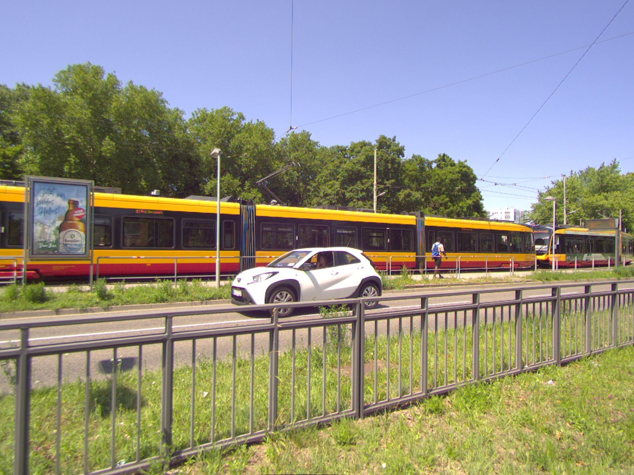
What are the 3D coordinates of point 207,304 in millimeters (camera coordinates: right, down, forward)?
(-2832, 1684, 10020)

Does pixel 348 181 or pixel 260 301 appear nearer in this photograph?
pixel 260 301

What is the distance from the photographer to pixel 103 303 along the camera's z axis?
912cm

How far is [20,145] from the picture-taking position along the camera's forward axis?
4303 cm

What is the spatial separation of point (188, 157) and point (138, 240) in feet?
176

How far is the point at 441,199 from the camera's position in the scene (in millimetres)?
55692

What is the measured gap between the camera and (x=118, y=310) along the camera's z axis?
883cm

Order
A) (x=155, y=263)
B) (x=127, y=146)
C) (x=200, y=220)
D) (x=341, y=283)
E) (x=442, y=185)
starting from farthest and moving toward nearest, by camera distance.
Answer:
(x=442, y=185) > (x=127, y=146) > (x=200, y=220) > (x=155, y=263) > (x=341, y=283)

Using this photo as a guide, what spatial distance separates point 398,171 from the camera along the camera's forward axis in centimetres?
5540

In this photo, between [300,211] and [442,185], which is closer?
[300,211]

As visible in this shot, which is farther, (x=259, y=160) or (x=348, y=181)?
(x=259, y=160)

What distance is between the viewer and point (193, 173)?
61.0 metres

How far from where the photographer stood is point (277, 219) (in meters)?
18.7

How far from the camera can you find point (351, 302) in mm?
10301

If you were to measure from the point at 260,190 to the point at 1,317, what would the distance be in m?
54.7

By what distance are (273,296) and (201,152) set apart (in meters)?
52.2

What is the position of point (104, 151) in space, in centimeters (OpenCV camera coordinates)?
(-2401, -928, 4332)

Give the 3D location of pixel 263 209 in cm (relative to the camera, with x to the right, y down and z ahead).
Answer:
(-253, -125, 1840)

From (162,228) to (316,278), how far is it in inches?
470

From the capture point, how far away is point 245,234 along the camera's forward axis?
17.9 meters

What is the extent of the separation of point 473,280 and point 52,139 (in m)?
44.9

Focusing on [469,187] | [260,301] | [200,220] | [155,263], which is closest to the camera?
[260,301]

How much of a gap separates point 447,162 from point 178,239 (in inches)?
2296
